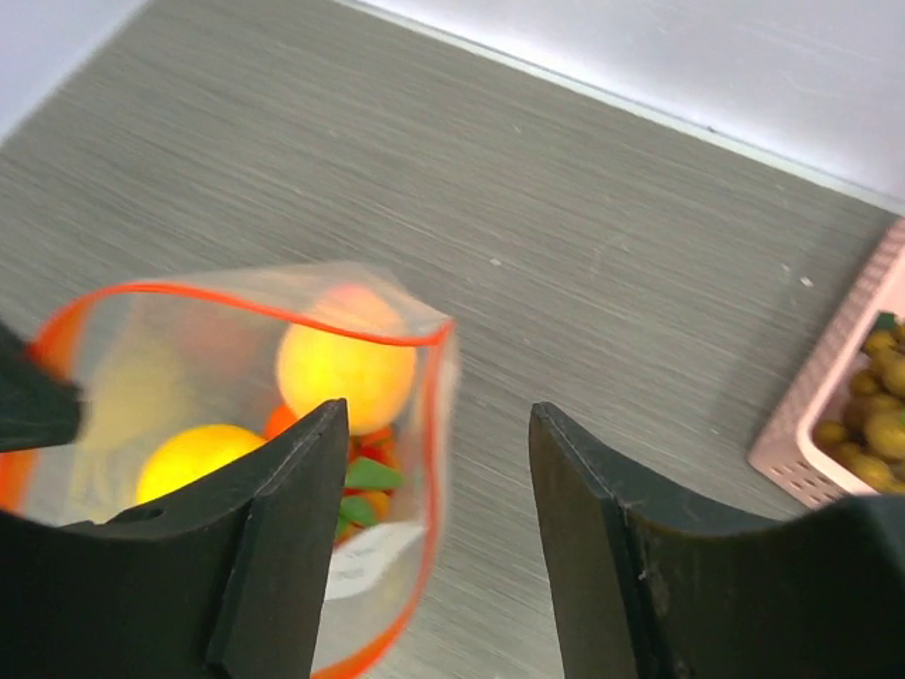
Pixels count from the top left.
- Along the approach axis only, how far from the fingertips to the pink basket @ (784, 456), in centimeters? A rough figure will do.
- approx. 9 centimeters
- how far left-right is the white label relative to the hand
I need it in centimeters. A rough figure will do.
- left by 3 centimeters
- which way to nudge the arm for the pink basket, left or right
- right
